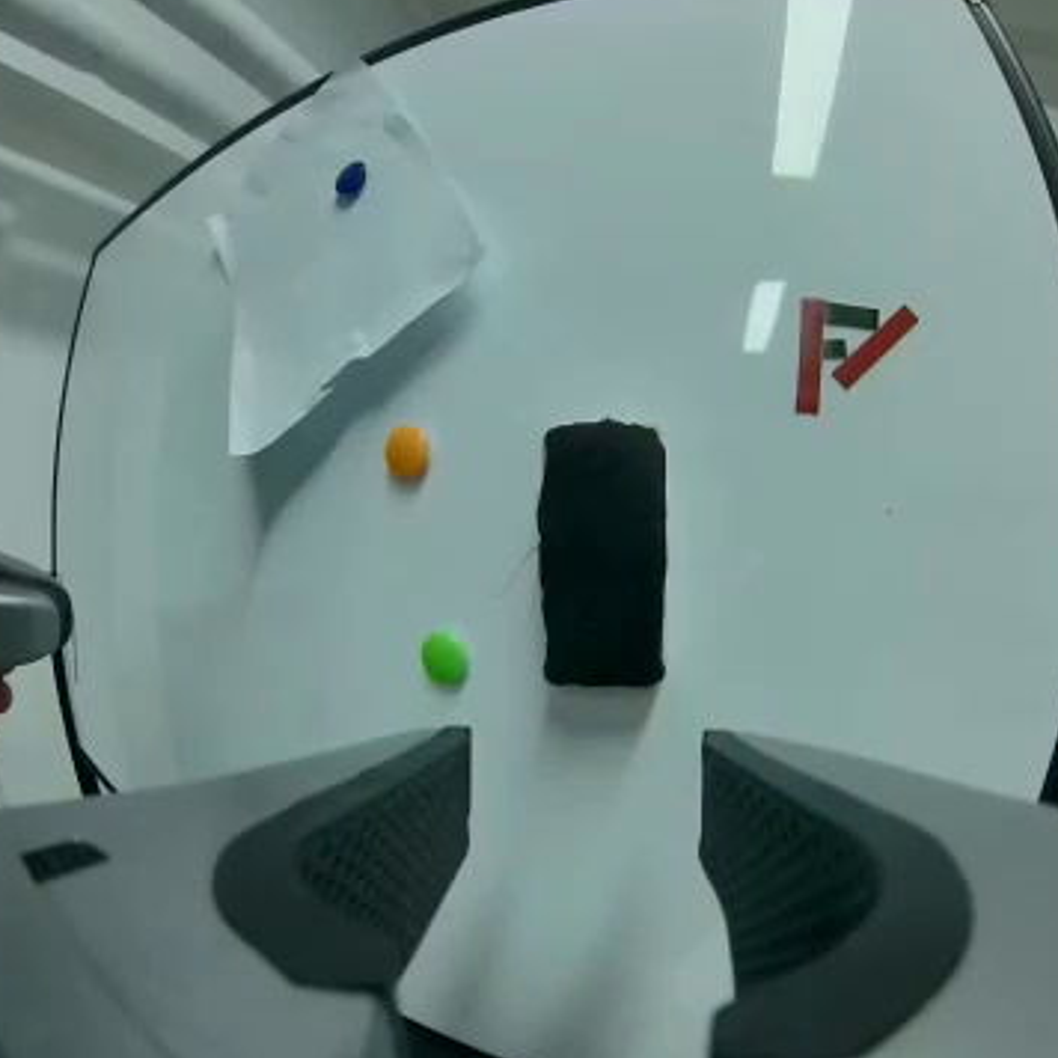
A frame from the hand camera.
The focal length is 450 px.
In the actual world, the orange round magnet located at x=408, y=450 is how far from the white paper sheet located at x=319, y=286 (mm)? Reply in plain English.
The actual distance between the orange round magnet located at x=408, y=450 and the white paper sheet located at x=319, y=286 is close to 159 mm.
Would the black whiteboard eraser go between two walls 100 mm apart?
Yes
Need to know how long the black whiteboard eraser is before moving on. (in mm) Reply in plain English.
The estimated length of the black whiteboard eraser is 112 mm.
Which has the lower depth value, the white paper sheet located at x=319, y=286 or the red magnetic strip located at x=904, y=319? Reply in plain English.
For the white paper sheet located at x=319, y=286 versus the red magnetic strip located at x=904, y=319, closer to the camera is the red magnetic strip.
